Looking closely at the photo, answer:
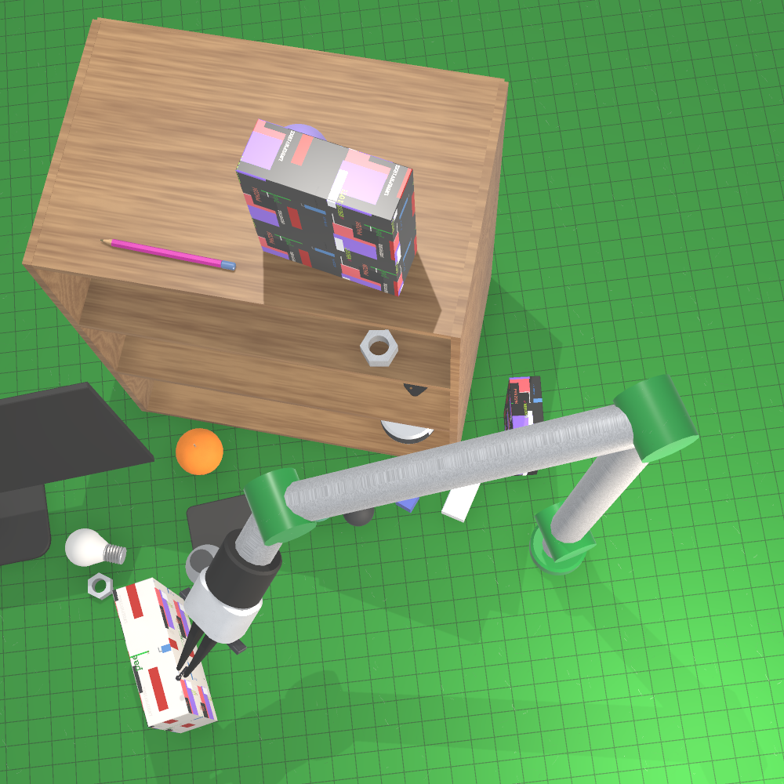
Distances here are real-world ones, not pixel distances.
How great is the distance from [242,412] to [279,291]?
58.4 cm

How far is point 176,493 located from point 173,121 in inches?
25.86

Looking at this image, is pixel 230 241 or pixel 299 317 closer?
pixel 230 241

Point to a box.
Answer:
(158, 656)

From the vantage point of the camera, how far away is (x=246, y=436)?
1948 mm

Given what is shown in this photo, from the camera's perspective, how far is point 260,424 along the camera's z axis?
6.370 feet

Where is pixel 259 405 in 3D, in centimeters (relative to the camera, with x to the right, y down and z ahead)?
(-19.6, 2.0, 195.0)

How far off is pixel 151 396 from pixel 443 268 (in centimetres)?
71.6

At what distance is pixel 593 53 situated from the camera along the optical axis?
6.905ft

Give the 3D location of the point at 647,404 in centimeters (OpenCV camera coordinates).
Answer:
(24.4, 1.2, 126.1)

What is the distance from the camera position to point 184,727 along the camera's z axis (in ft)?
5.81

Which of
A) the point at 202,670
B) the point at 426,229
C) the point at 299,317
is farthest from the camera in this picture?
the point at 202,670

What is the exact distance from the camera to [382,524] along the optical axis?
1903 millimetres

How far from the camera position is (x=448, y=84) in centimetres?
145.0

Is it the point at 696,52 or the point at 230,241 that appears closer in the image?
the point at 230,241

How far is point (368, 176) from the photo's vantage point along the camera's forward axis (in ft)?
3.97

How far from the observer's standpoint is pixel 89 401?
1549 millimetres

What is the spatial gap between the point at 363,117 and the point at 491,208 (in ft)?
0.70
